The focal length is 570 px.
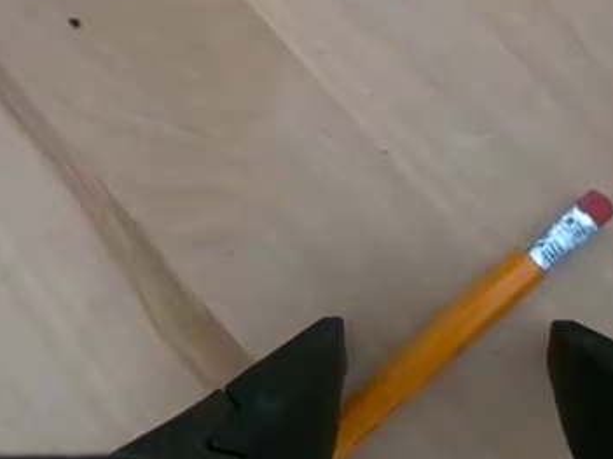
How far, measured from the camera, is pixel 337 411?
0.330 feet

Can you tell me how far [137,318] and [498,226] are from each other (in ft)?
0.235

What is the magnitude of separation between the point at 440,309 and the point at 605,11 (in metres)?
0.070

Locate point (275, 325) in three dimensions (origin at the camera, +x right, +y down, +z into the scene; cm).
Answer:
(-0.6, 1.8, 10.9)

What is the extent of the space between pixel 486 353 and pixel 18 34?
0.111 m

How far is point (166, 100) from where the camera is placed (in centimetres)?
11.7

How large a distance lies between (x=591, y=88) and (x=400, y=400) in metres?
0.073

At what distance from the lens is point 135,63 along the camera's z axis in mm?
118

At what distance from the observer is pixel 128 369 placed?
0.365ft

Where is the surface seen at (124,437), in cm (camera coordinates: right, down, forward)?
(-3.3, 3.9, 11.0)

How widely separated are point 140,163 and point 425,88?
58mm

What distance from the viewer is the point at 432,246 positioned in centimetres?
10.8

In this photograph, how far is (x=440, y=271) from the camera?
10.7cm

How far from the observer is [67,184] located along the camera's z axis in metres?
0.117

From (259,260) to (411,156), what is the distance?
36 mm

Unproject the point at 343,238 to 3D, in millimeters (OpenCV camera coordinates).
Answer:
(7, 2, 110)

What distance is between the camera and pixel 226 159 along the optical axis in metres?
0.114

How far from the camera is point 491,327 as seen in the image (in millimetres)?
105
